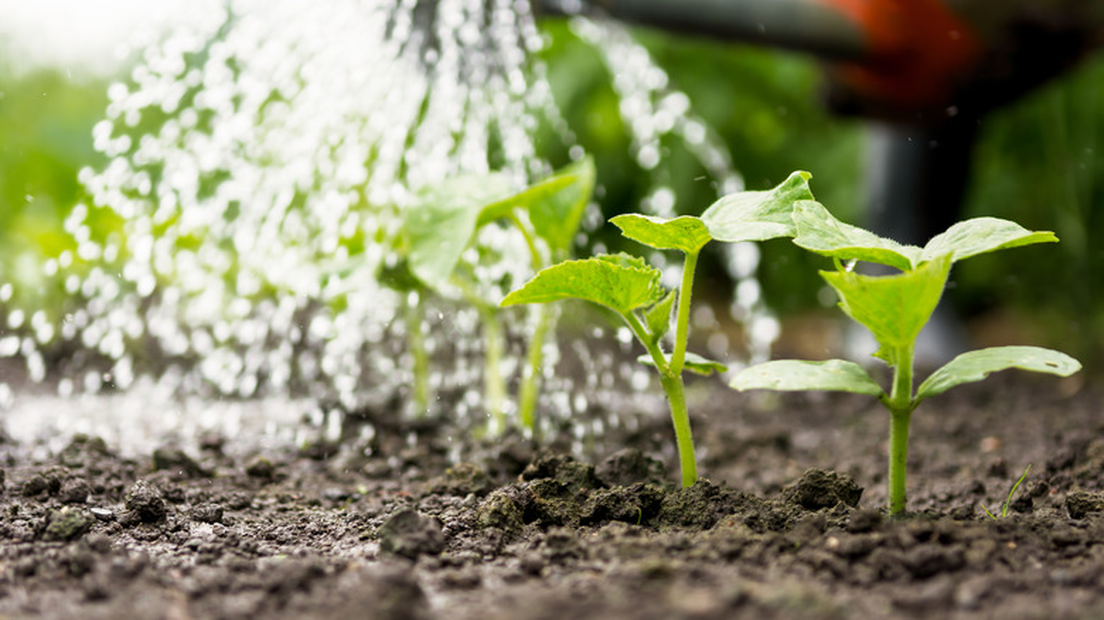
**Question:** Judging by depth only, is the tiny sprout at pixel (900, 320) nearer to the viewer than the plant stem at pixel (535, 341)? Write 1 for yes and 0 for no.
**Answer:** 1

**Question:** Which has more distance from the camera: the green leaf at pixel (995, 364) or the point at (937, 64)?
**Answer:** the point at (937, 64)

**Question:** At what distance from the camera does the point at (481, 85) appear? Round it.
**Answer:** 66 cm

